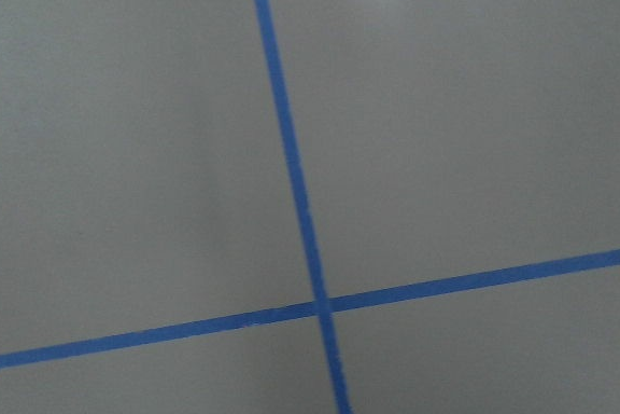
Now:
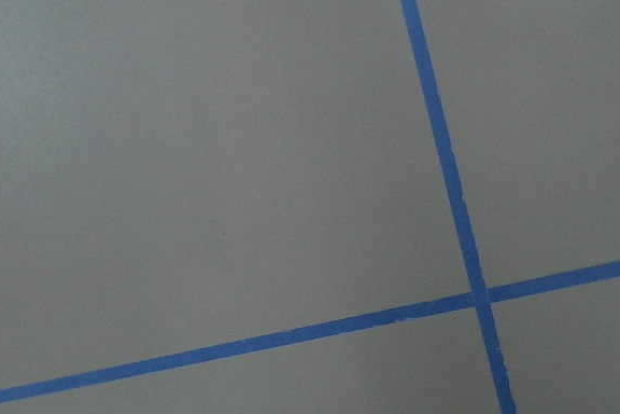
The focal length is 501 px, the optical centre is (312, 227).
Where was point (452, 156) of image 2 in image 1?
[303, 171]
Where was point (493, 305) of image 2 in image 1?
[334, 314]
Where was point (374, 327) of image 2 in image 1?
[223, 331]
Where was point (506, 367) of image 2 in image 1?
[343, 373]
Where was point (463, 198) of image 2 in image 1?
[311, 212]
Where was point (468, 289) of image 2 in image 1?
[312, 299]
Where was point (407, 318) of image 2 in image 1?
[255, 324]
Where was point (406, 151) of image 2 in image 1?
[261, 164]
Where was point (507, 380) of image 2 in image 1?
[344, 385]
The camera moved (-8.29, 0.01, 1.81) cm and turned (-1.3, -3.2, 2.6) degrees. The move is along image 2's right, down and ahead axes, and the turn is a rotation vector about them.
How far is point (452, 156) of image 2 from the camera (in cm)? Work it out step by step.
In image 1: (303, 171)
Lens distortion: small
With the camera's turn undone = (303, 171) rotated by (1.3, 3.2, -2.6) degrees = (328, 159)
Parallax in x = 328 - 452 = -124 px
Pixels from centre = 328 - 312 = 16 px
Depth = (focal length * move right - pixels from centre * move ahead) / parallax = (501 * (-8.29) - 16 * 1.81) / (-124) = (-4153.29 - 28.96) / (-124) = -4182.25 / (-124) = 33.7 cm
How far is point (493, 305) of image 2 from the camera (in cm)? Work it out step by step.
In image 1: (334, 314)
Lens distortion: small
With the camera's turn undone = (334, 314) rotated by (1.3, 3.2, -2.6) degrees = (366, 301)
Parallax in x = 366 - 493 = -127 px
Pixels from centre = 366 - 312 = 54 px
Depth = (focal length * move right - pixels from centre * move ahead) / parallax = (501 * (-8.29) - 54 * 1.81) / (-127) = (-4153.29 - 97.74) / (-127) = -4251.03 / (-127) = 33.5 cm
